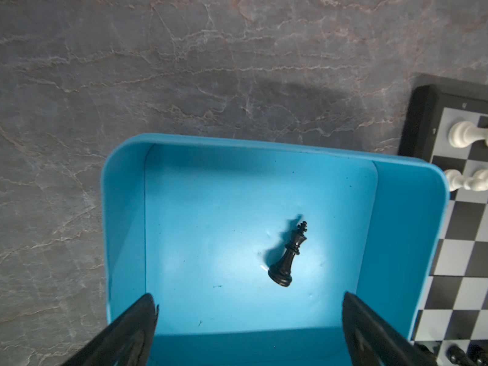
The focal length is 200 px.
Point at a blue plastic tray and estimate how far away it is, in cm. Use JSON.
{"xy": [206, 202], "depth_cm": 15.5}
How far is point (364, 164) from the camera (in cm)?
16.5
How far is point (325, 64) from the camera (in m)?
0.149
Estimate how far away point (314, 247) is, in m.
0.174
